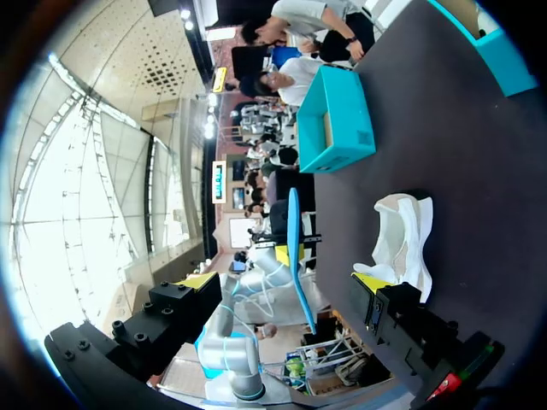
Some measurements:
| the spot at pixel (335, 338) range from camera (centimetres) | 219.8 |
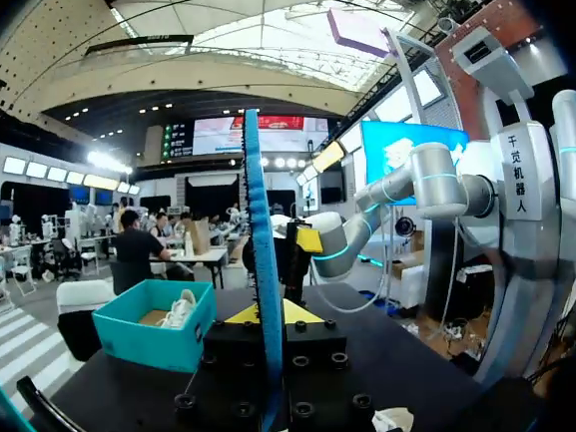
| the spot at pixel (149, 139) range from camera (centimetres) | 582.2 |
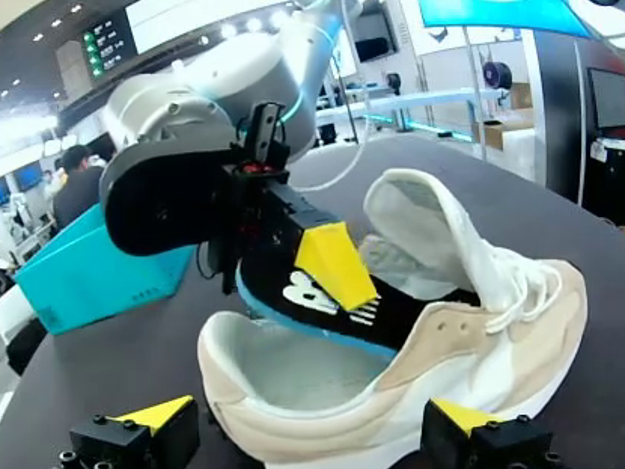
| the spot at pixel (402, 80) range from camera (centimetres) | 505.8 |
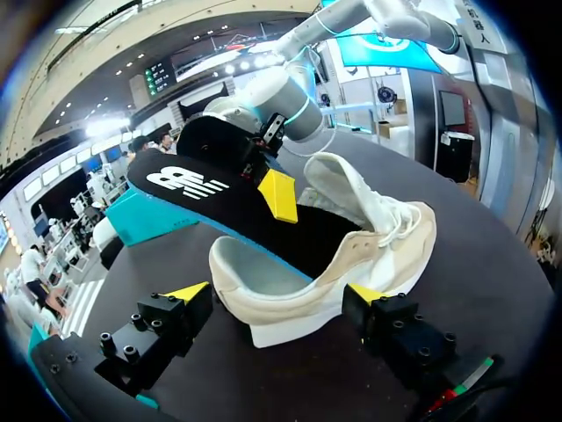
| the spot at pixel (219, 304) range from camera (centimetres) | 23.1 |
